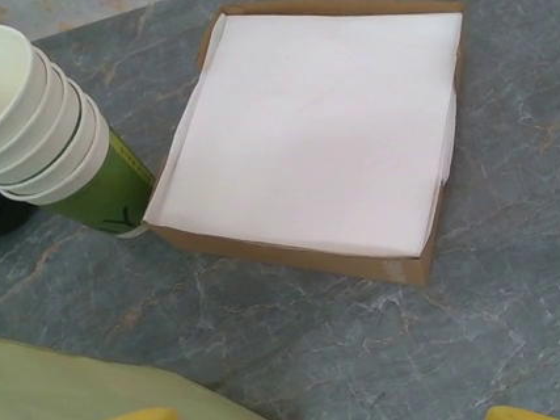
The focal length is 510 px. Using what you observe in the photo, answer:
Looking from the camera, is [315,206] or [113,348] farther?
[113,348]

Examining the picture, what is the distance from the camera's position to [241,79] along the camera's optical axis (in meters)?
0.427

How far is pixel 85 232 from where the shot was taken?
0.474 metres

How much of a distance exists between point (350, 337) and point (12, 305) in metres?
0.304

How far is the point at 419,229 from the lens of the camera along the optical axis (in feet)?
1.068

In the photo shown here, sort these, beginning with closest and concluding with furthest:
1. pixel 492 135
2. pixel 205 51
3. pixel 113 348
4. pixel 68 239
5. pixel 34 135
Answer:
pixel 34 135 → pixel 492 135 → pixel 113 348 → pixel 205 51 → pixel 68 239

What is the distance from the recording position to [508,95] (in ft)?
1.304

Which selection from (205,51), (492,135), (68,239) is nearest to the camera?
(492,135)

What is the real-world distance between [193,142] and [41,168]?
11.6cm

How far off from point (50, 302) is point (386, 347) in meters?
0.291

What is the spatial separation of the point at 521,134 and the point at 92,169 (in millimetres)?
314

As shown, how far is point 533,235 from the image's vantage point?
34.6cm

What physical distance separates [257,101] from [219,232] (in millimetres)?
113

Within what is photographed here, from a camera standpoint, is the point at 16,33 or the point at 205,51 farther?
the point at 205,51

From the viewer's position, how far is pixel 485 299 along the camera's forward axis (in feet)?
1.113

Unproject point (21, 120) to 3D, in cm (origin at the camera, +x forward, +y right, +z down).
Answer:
(30.9, -14.7, -5.1)

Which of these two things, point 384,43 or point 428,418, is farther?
point 384,43

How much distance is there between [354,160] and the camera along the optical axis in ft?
1.195

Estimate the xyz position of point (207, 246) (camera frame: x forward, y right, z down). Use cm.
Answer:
(40.0, -5.5, 2.8)

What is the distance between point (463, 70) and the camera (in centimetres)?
41.9

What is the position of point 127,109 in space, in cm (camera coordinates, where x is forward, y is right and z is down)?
(52.1, -14.7, -9.7)

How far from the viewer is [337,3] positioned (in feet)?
1.382

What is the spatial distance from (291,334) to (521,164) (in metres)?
0.213
